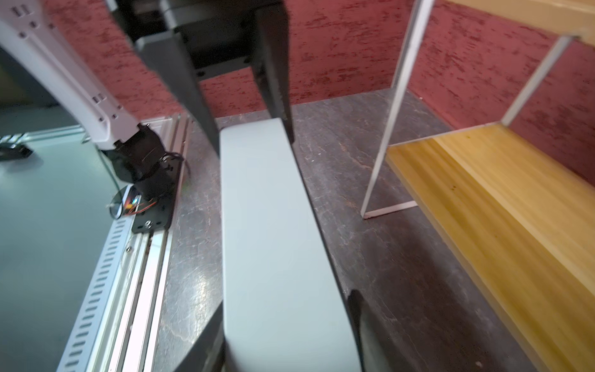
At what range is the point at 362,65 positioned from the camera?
71.8 centimetres

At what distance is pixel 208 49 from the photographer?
0.145m

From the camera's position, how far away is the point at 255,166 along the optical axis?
11.5 centimetres

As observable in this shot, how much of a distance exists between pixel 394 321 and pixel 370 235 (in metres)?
0.130

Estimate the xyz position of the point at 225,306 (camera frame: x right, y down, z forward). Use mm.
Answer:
(-25, 39, 75)

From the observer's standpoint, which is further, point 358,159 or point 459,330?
point 358,159

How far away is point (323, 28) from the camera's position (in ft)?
2.010

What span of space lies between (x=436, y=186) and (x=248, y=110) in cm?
62.6

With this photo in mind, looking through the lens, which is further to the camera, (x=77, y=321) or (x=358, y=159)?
(x=358, y=159)

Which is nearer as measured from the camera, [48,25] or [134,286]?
[48,25]

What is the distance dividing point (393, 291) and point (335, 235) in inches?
4.84

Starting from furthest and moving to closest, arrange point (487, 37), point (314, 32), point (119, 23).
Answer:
1. point (314, 32)
2. point (487, 37)
3. point (119, 23)

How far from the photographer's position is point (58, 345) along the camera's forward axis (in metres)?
0.313

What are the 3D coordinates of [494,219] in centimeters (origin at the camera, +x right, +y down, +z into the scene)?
(20.9, 3.3, 23.2)

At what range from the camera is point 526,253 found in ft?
0.683

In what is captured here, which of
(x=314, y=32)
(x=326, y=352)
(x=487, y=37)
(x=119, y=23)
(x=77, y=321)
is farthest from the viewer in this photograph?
(x=314, y=32)

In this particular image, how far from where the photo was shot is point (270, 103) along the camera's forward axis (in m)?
0.170

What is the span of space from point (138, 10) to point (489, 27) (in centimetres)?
67.7

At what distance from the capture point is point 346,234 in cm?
40.7

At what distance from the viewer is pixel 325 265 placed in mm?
83

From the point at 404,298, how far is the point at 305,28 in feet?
2.141

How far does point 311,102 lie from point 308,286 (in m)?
0.685

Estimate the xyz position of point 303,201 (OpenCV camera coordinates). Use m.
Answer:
(0.003, 0.006, 0.100)
